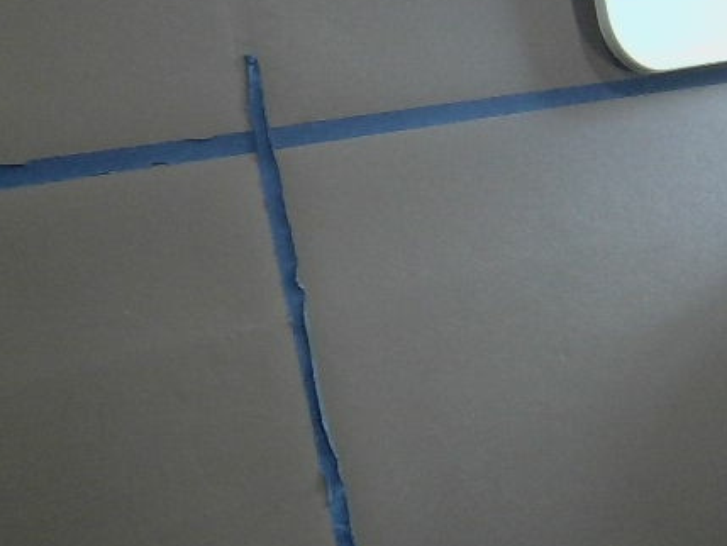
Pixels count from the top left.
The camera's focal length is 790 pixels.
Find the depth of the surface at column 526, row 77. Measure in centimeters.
About 41.1 cm.
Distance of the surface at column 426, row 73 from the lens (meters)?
About 0.387 m.
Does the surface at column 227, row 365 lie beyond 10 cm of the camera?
Yes.
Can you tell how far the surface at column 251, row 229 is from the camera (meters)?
About 0.347 m.
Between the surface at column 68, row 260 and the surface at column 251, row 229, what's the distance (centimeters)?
About 7.6 cm.
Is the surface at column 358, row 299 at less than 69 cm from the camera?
Yes.
